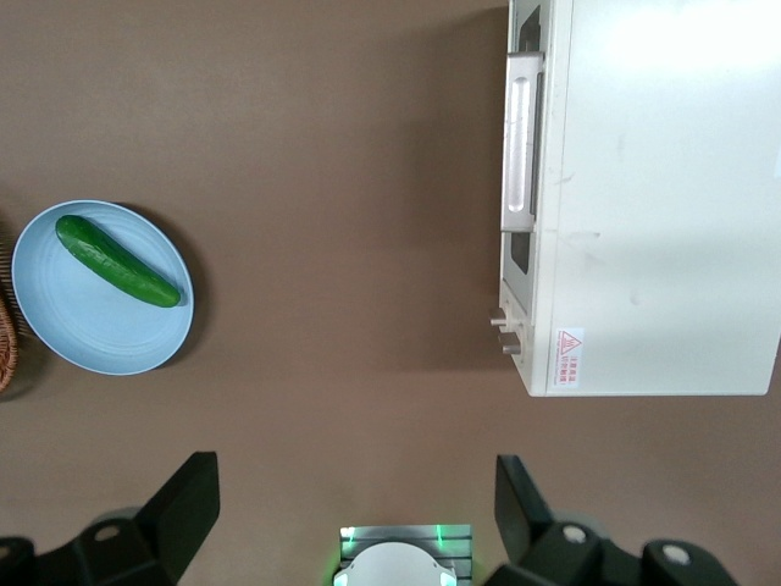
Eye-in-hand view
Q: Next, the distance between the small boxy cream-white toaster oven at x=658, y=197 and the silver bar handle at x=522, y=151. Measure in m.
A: 0.107 m
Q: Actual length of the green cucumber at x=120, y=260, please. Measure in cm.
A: 16.1 cm
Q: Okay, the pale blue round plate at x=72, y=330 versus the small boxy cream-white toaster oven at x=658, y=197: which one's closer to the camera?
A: the small boxy cream-white toaster oven
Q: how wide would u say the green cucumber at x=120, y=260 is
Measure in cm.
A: 4.2 cm
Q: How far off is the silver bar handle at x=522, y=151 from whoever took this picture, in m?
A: 0.361 m
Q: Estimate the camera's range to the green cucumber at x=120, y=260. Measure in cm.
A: 55.6 cm
